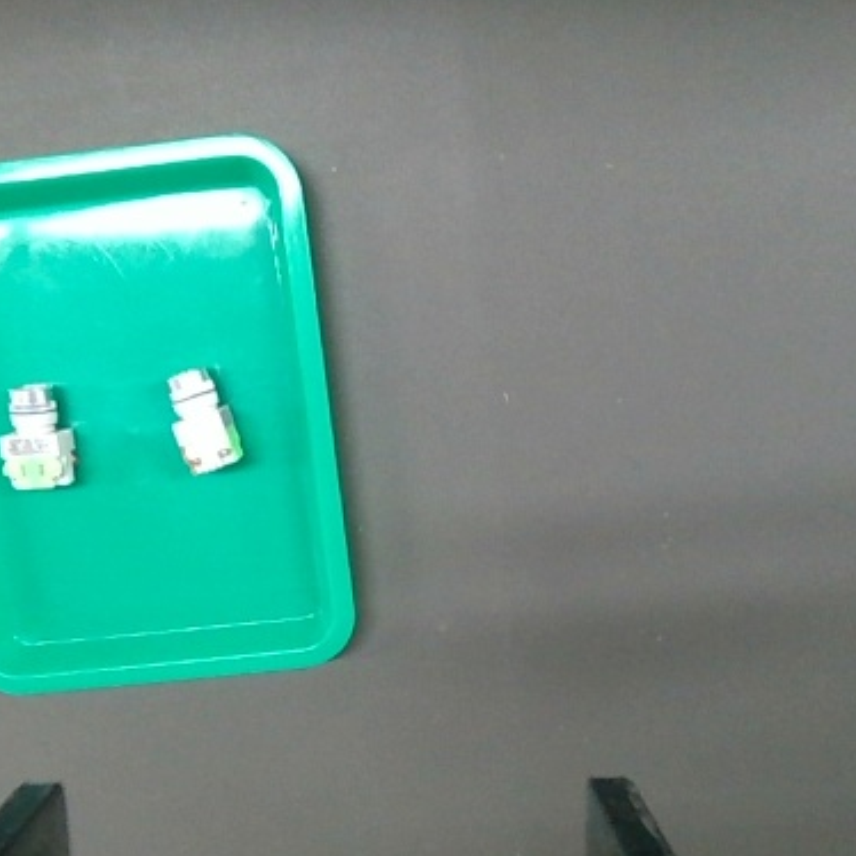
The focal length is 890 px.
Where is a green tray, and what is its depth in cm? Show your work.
Location: (92, 275)
Endpoints: (77, 156), (143, 683)
Apparent size = √((143 − 77)² + (683 − 156)²) = 531 px
Physical size ≈ 33.3 cm
Distance = focal length × physical size / apparent size = 890 × 33.3 / 531 = 55.8 cm
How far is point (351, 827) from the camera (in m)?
0.643
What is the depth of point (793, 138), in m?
0.533
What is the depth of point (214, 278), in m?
0.555
